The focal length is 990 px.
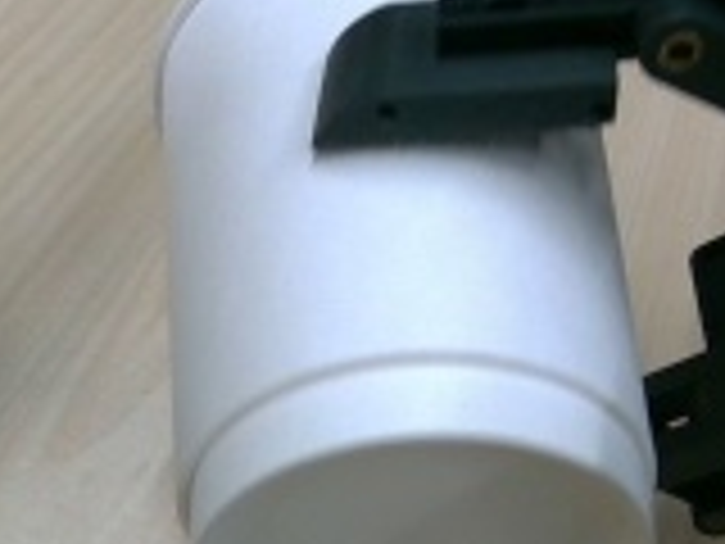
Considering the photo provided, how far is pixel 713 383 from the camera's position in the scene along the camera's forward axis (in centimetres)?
17.8

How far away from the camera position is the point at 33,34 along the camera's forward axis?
33.1 centimetres

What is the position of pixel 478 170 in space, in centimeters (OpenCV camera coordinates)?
(1.5, -1.3, 13.2)

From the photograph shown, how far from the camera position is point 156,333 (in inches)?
10.09

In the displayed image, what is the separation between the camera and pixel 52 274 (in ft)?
0.867

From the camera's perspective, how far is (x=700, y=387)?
0.180 m

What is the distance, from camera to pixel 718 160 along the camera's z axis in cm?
33.9

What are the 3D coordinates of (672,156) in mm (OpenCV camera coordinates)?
(103, -38, 337)

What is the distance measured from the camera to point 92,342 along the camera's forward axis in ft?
0.826

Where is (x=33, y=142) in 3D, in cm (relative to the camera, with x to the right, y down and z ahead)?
(-10.1, -3.9, 29.8)

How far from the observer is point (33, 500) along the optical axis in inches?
8.65

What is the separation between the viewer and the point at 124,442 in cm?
23.4
